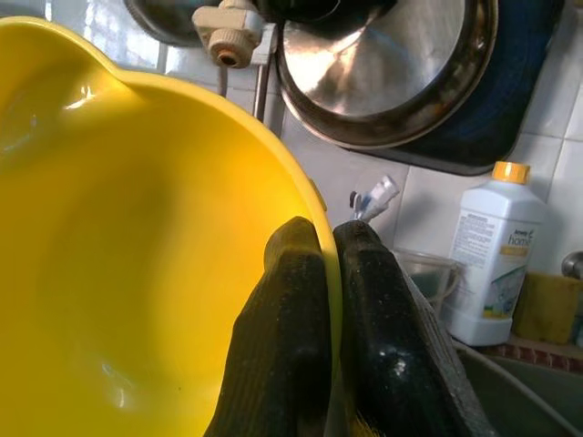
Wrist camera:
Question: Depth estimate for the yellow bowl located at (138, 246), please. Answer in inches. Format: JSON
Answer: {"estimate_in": 5.3}

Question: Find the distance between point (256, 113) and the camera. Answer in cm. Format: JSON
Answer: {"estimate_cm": 51.7}

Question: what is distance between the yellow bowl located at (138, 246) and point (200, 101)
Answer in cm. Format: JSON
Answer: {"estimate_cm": 7.4}

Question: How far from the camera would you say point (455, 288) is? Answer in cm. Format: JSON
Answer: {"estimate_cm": 46.8}

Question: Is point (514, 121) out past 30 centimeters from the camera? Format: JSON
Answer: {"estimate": true}

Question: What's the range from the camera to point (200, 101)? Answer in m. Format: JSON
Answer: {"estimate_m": 0.082}

